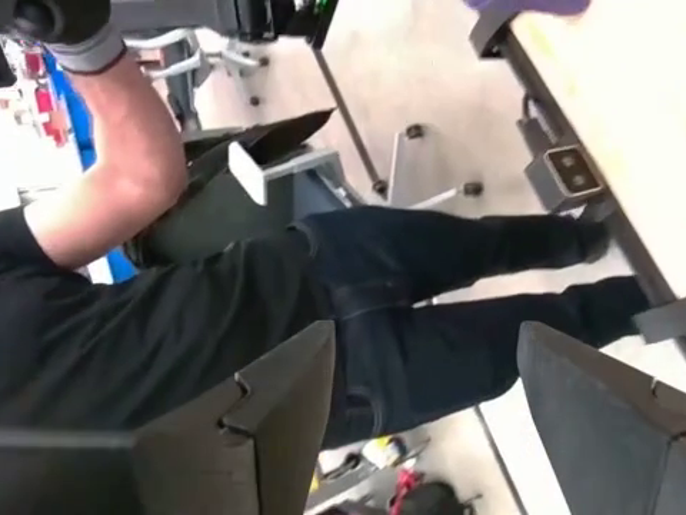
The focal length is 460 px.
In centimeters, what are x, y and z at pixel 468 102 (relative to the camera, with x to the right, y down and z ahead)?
(43.6, -53.9, 157.7)

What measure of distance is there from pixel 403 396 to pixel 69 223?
432 mm

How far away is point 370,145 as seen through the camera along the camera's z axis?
2203 mm

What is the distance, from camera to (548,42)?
0.38 m

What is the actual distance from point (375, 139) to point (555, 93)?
71.90 inches

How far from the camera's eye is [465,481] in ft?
6.99

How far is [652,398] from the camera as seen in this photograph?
0.06 metres

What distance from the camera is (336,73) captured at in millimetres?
2356

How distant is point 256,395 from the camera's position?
0.225 ft

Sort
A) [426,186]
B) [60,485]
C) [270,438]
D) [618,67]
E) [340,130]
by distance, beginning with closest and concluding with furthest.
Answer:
[60,485] < [270,438] < [618,67] < [426,186] < [340,130]

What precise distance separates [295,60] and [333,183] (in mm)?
1509

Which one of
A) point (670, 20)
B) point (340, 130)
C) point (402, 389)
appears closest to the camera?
point (670, 20)

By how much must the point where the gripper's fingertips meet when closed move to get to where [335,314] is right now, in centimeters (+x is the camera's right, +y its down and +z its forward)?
(-2.9, 5.4, 49.6)

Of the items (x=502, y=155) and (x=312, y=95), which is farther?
(x=312, y=95)

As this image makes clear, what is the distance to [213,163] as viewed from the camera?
1.59m

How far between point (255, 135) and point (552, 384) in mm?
1624

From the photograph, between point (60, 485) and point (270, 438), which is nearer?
point (60, 485)

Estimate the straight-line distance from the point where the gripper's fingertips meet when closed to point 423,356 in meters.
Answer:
0.52

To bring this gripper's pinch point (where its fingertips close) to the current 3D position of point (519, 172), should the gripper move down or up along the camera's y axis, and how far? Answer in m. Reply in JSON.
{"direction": "up", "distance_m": 0.294}

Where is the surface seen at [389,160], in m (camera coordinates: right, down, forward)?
(0.214, -0.437, 2.092)

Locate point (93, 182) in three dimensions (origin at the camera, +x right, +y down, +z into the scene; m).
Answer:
(-0.260, -0.079, 0.508)

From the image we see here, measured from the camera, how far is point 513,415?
1.75 metres

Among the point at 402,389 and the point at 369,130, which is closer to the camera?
the point at 402,389

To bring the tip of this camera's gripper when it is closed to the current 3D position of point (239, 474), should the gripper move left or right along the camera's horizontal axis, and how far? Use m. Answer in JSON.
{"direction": "left", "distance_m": 0.032}

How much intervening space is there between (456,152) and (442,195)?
16.6 centimetres

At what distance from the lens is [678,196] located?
31.4 centimetres

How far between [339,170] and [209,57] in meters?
2.17
